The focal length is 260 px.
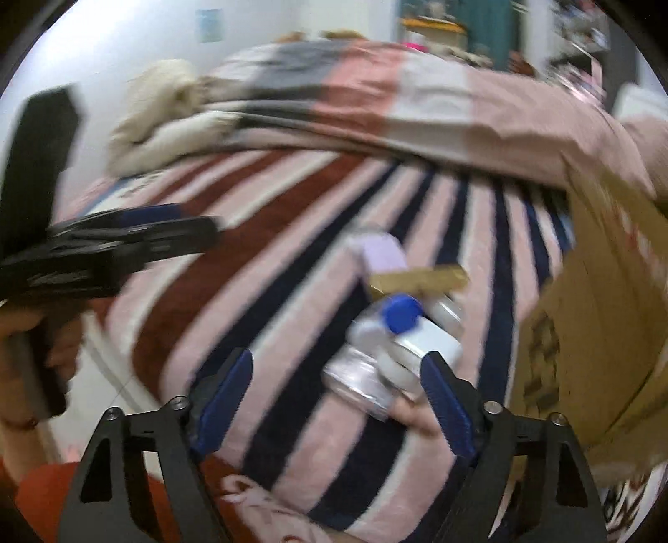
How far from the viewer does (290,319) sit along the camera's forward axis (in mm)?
220

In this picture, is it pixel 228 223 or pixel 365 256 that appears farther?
pixel 228 223

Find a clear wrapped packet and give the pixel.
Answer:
(358,377)

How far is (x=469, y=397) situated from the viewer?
76mm

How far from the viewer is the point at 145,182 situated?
1.533 ft

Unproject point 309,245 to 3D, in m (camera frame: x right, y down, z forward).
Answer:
(-0.027, -0.044, 0.283)

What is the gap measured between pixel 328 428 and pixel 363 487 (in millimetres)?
50

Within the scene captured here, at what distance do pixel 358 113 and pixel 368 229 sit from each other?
0.991 feet

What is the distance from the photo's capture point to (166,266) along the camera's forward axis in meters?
0.26

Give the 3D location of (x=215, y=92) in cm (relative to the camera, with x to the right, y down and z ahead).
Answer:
(-31.6, -51.9, 49.1)

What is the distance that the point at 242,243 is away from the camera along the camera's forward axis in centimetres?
28.7

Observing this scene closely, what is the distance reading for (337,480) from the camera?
135 millimetres

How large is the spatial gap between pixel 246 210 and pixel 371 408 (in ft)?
0.98

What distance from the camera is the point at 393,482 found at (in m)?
0.13

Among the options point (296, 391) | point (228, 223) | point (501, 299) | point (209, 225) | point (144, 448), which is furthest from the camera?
point (228, 223)

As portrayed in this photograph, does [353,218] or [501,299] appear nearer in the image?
[501,299]

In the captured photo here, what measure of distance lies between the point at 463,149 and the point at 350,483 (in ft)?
1.68

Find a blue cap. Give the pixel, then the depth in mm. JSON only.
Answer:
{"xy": [401, 313], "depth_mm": 185}

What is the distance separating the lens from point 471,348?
0.635 feet
